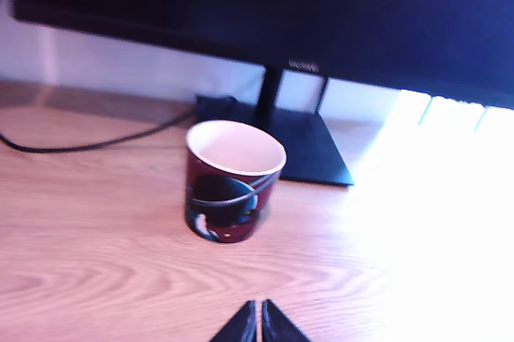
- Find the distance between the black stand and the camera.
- 50.8 centimetres
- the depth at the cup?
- 38.9 centimetres
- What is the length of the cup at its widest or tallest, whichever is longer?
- 10.7 centimetres
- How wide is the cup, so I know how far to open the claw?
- 7.2 centimetres
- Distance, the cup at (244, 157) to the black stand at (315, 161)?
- 14.9 centimetres
